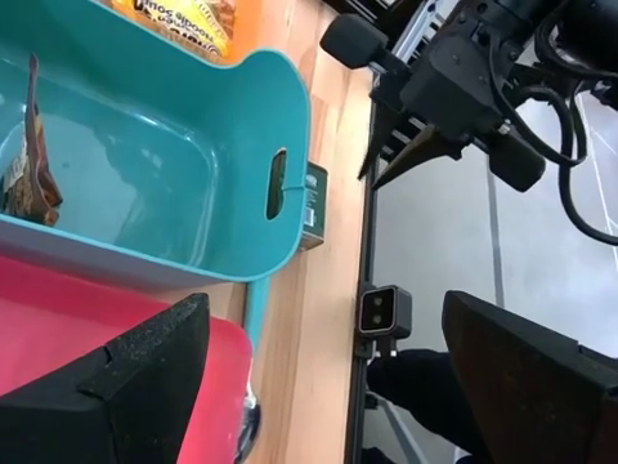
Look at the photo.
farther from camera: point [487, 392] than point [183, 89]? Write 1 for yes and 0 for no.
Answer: 0
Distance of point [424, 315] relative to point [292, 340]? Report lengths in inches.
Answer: approx. 62.5 in
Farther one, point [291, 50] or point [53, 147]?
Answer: point [291, 50]
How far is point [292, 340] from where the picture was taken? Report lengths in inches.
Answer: approx. 14.8 in
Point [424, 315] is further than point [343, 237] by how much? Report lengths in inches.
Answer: approx. 55.0 in
